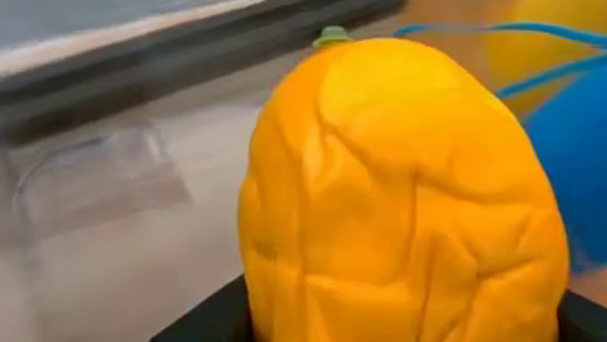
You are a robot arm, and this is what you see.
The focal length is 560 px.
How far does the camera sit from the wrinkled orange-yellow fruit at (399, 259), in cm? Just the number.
7.6

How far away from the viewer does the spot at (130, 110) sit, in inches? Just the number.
9.2

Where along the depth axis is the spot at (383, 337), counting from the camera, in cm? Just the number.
7.3

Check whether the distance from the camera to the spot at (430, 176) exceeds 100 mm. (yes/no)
no

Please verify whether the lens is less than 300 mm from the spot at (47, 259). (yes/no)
yes

